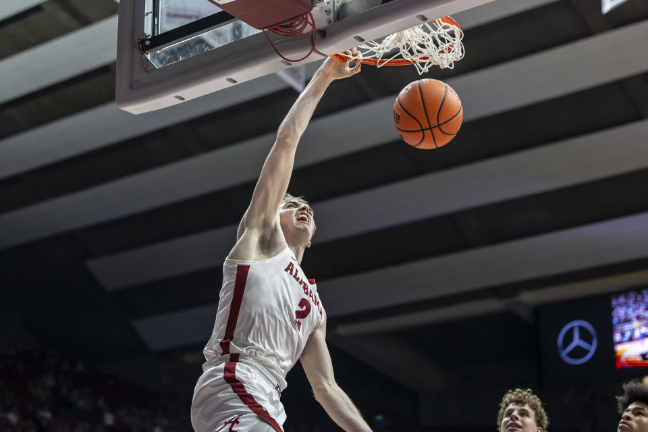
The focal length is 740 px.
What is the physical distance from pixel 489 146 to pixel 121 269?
253 inches

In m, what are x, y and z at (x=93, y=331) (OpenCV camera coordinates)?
(-4.29, 2.14, 13.77)

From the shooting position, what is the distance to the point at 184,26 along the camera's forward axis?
11.0 feet

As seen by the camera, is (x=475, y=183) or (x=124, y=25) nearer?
(x=124, y=25)

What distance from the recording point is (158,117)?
9781 mm

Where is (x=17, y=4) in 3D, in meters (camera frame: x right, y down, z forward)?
(-3.48, -2.40, 8.40)

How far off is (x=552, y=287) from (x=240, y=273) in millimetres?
8585

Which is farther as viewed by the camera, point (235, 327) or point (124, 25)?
point (124, 25)

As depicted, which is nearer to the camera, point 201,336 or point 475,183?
point 475,183

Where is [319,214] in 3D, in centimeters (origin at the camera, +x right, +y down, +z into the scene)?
(-6, -2, 1060)

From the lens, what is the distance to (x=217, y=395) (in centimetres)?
236

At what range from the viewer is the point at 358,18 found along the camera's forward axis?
2875 mm

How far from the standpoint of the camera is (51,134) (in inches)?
405

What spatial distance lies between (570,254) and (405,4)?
7677 millimetres

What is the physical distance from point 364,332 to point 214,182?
140 inches

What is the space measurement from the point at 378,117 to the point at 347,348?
16.3 ft

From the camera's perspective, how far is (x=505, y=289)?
10.6 metres

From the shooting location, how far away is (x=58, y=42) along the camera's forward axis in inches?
345

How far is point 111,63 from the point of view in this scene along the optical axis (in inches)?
358

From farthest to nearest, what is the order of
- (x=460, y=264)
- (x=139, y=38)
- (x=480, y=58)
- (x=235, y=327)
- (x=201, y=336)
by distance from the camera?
(x=201, y=336) → (x=460, y=264) → (x=480, y=58) → (x=139, y=38) → (x=235, y=327)

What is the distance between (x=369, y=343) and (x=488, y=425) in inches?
95.0

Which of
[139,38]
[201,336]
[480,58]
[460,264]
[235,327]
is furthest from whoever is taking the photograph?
[201,336]

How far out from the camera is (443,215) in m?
10.2
